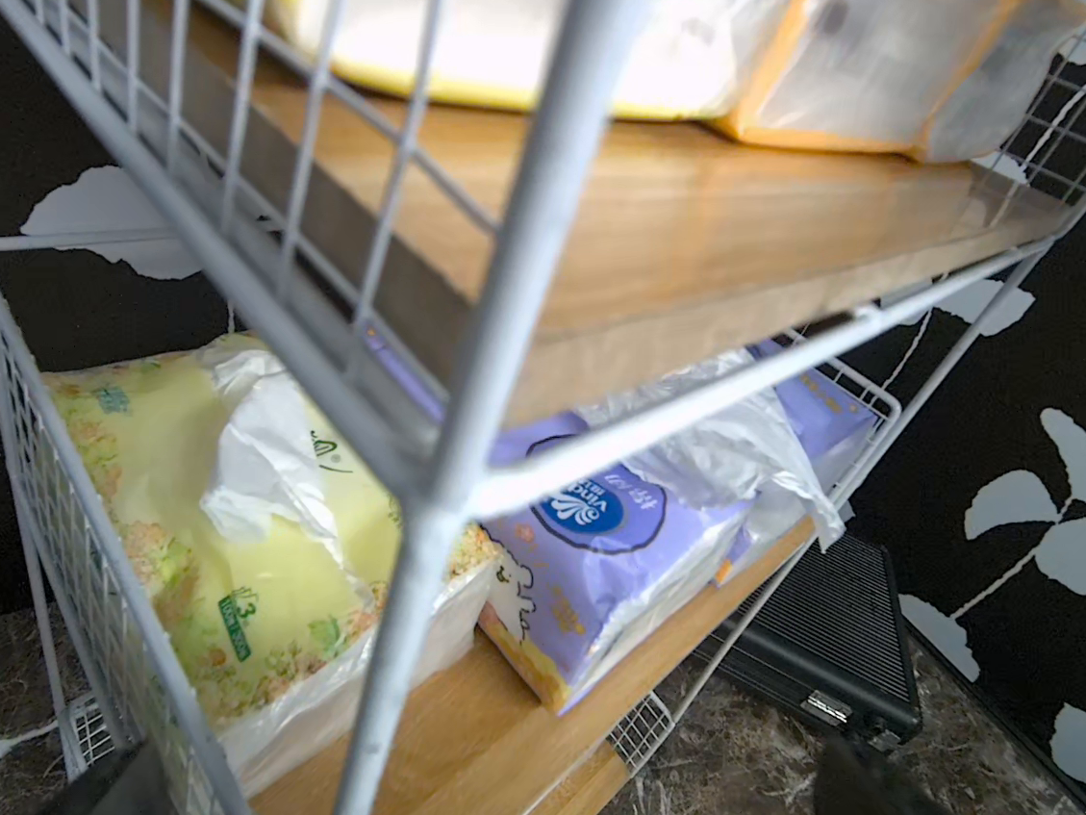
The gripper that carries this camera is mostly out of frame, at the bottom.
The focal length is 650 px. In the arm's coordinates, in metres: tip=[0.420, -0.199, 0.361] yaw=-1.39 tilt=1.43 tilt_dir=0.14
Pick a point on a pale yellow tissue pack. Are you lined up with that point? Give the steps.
Pale yellow tissue pack: pixel (265, 606)
Where the gripper would land if it went straight down: (502, 778)
Error right in the picture ≈ -0.046 m
Error up in the picture ≈ 0.052 m
Picture right, in the arm's axes = (cos(yaw), sin(yaw)) = (cos(-1.39), sin(-1.39)) = (0.180, -0.984)
Picture up, in the arm's axes = (-sin(yaw), cos(yaw)) = (0.984, 0.180)
Move = error right × picture right + error up × picture up = -0.046 × (0.180, -0.984) + 0.052 × (0.984, 0.180) = (0.043, 0.055) m
Goal = tip + move = (0.420, -0.199) + (0.043, 0.055) = (0.463, -0.144) m
Distance to move = √(0.043² + 0.055²) = 0.070 m
Lined up (within 0.02 m)? 0.070 ≥ 0.02, so no
